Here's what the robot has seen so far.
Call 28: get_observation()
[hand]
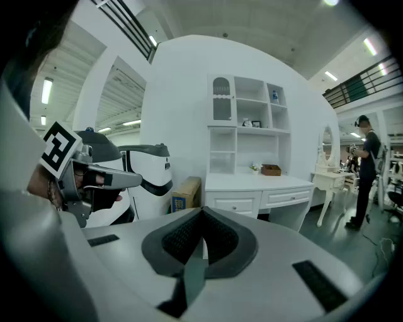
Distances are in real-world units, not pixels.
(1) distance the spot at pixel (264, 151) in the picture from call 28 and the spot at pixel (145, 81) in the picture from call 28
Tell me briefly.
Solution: Roughly 231 cm in a straight line.
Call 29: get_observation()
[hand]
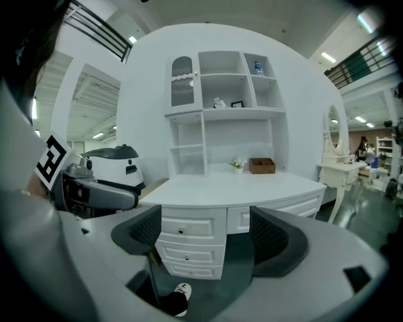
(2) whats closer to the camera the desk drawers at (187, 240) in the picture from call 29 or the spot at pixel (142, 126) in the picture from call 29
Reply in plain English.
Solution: Looks like the desk drawers at (187, 240) in the picture from call 29.
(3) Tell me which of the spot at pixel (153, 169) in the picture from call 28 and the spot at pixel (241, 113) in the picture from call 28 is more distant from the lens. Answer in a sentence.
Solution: The spot at pixel (241, 113) in the picture from call 28 is farther.
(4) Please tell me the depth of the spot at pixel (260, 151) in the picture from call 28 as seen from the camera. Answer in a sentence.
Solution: The camera is 115 cm from the spot at pixel (260, 151) in the picture from call 28.
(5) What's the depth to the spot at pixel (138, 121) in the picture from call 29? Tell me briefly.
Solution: 107 cm.
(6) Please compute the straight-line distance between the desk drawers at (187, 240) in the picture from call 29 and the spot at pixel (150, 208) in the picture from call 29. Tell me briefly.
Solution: It comes to 45 cm.
